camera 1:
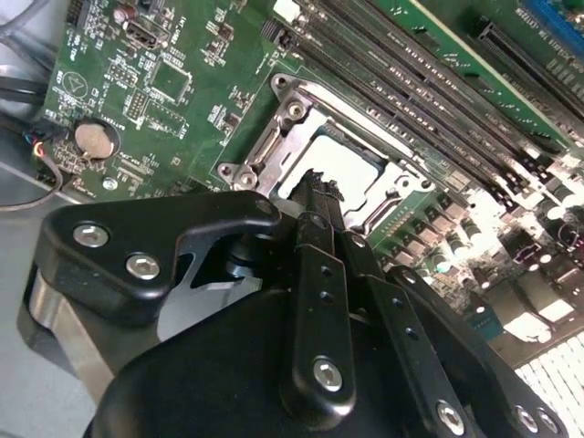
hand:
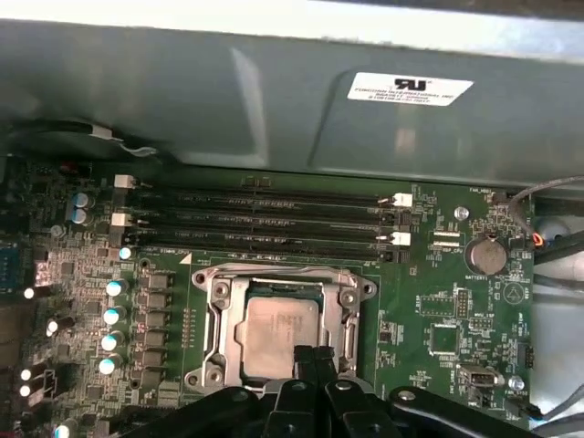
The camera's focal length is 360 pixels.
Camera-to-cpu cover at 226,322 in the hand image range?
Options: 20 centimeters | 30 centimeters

20 centimeters

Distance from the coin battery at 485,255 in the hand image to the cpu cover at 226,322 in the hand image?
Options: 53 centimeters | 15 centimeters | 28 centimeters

15 centimeters

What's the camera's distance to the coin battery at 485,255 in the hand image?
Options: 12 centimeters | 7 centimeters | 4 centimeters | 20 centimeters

20 centimeters

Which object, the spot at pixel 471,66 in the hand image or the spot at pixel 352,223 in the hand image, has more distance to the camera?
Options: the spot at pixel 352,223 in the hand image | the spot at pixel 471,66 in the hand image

the spot at pixel 352,223 in the hand image

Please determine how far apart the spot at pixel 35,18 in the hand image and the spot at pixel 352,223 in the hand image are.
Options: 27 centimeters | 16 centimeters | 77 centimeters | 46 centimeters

16 centimeters

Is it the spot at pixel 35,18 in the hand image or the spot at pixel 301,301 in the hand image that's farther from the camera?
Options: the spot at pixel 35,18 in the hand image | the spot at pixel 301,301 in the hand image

the spot at pixel 301,301 in the hand image

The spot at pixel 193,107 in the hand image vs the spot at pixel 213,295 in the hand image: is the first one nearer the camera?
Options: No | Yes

Yes

